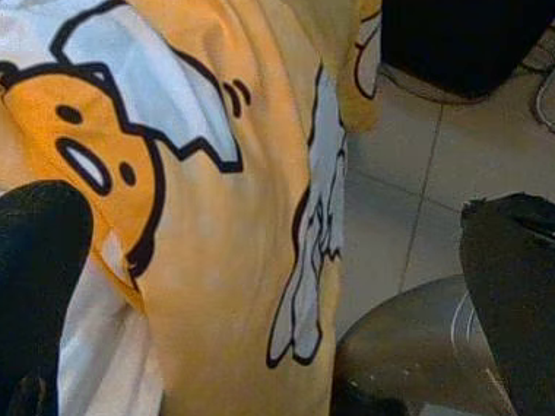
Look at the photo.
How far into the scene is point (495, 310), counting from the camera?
Roughly 95 mm
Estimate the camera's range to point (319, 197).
Roughly 437 mm
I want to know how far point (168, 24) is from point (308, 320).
Roughly 234 mm
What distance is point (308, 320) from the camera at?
Roughly 446 mm
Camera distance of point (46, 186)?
Roughly 91 mm
